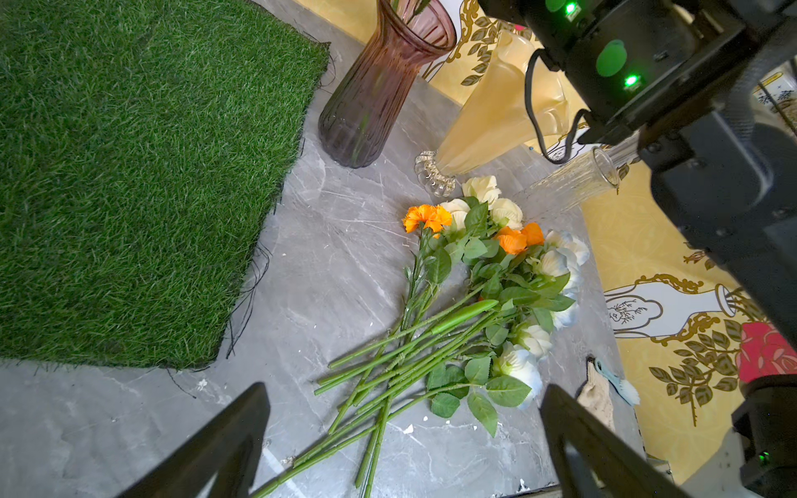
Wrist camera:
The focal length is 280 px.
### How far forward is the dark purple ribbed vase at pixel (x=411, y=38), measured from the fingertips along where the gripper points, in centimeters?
Something like 26.5 centimeters.

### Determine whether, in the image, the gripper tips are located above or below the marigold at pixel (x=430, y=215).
The gripper tips appear below the marigold at pixel (x=430, y=215) in the image.

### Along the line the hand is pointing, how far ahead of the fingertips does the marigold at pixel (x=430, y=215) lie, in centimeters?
About 33.6 centimeters along the axis.

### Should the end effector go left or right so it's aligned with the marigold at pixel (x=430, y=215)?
My answer: right.

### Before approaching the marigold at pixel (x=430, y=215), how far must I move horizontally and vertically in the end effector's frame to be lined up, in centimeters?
It's 4.6 centimeters right and 7.0 centimeters down in the gripper's frame.

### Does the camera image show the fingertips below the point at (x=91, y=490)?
No.

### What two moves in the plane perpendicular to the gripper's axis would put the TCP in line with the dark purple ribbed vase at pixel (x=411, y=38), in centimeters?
Go 1.1 centimeters right and 13.1 centimeters up.

